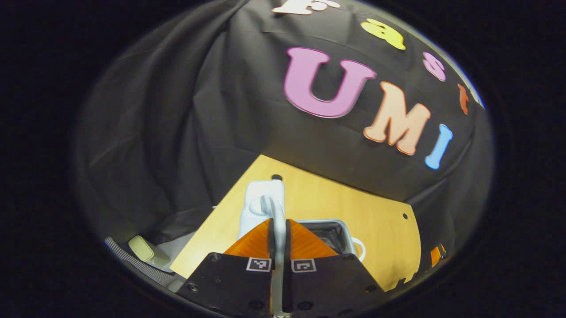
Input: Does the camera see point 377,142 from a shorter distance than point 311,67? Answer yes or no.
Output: no
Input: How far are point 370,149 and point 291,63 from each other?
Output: around 53.1 centimetres
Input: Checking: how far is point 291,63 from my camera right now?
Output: around 41.5 centimetres
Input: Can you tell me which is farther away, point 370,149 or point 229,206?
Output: point 370,149
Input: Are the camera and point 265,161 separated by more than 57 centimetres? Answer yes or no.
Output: yes
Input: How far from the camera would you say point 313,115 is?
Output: around 53.3 centimetres
